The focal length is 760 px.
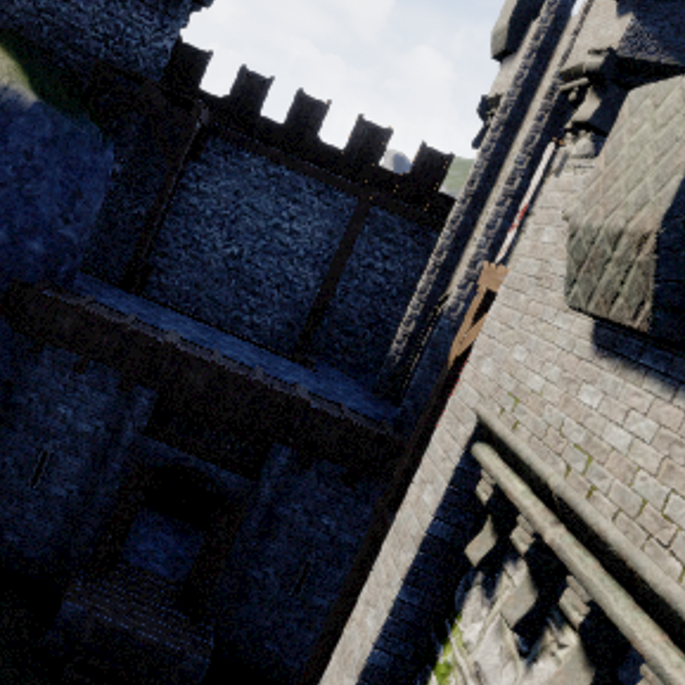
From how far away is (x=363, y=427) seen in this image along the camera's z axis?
16346mm

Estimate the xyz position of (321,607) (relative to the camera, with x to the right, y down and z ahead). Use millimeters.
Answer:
(-601, 5519, 17018)

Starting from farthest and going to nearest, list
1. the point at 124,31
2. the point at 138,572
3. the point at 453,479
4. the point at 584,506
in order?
the point at 124,31 → the point at 138,572 → the point at 453,479 → the point at 584,506

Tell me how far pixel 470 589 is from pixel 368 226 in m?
15.6

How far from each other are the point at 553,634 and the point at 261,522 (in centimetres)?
1057

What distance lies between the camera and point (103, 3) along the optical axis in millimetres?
18107

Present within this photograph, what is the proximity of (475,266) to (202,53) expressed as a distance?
1116 centimetres

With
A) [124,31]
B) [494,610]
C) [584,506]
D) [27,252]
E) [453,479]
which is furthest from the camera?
[124,31]

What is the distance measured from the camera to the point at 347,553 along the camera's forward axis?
1685 centimetres

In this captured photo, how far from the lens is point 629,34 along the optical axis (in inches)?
554

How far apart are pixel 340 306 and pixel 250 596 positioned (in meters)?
9.08

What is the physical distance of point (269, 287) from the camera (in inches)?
886

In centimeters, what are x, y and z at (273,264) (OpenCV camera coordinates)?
(-215, -240, 2240)

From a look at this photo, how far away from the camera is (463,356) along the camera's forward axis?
494 inches

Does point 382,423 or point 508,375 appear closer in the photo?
point 508,375

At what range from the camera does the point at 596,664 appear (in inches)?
222

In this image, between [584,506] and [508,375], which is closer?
[584,506]

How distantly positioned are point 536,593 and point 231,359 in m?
10.8

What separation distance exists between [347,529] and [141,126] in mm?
11782

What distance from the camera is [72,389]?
15.4m

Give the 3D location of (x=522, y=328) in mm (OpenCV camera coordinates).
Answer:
(1708, -189, 7837)

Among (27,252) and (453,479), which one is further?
(27,252)

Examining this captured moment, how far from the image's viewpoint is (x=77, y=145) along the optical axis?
15.9 m
